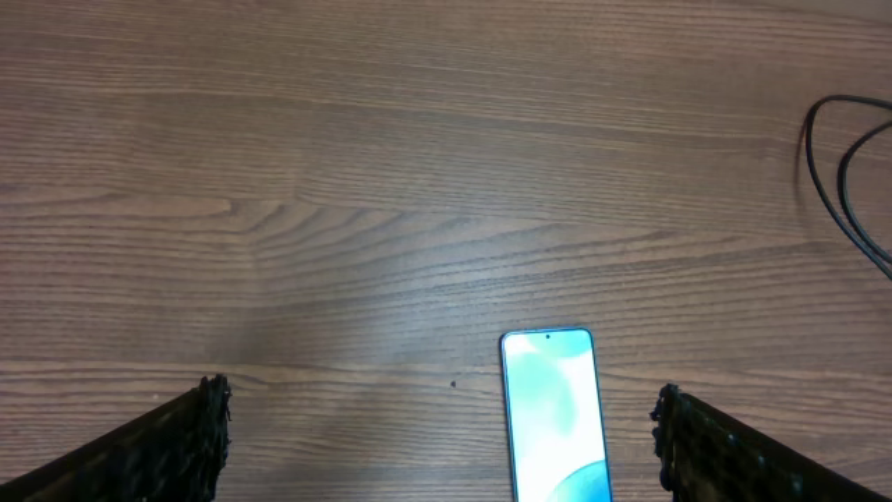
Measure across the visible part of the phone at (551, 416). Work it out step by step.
Actual size ≈ 7.5 cm
Endpoints: (507, 421), (601, 412)
Apparent size = √((601 − 507)² + (421 − 412)²) = 94 px
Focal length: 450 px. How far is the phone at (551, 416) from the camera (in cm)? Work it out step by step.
Distance from the camera = focal length × actual size ÷ apparent size = 450 × 7.5 ÷ 94 = 35.9 cm
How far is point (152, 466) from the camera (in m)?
0.07
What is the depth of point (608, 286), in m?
0.38
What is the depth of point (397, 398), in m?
0.34
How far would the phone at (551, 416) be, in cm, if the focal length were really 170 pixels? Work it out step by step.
Distance from the camera = focal length × actual size ÷ apparent size = 170 × 7.5 ÷ 94 = 13.6 cm
